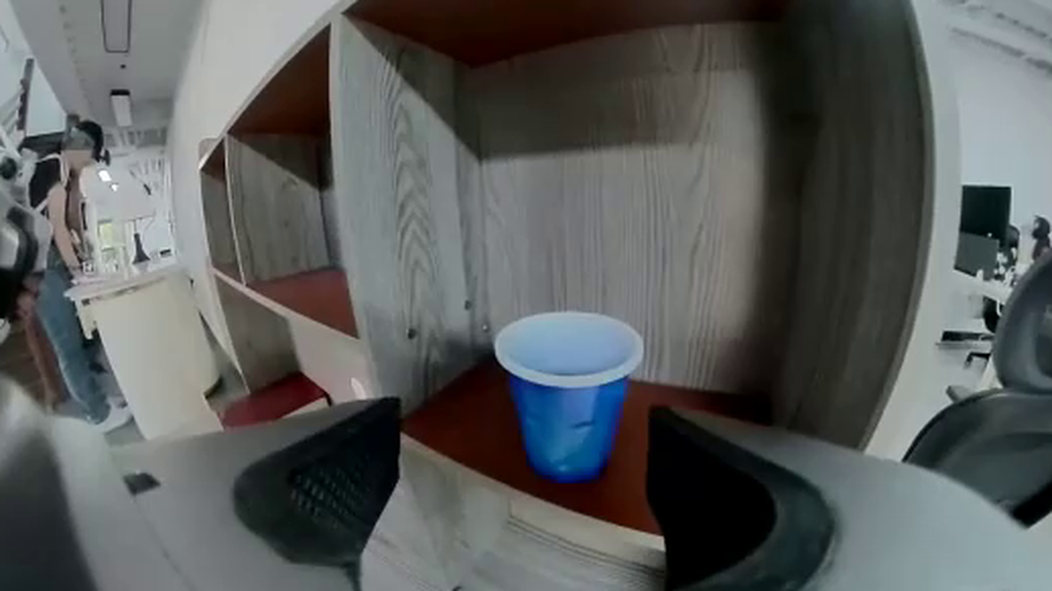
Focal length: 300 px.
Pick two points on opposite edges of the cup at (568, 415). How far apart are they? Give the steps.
True size: about 9.5 cm
Edge pixels: (568, 311), (568, 482)
Apparent size = 482 - 311 = 171 px
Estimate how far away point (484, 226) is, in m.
0.279
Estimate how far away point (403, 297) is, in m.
0.203
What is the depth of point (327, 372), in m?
0.541
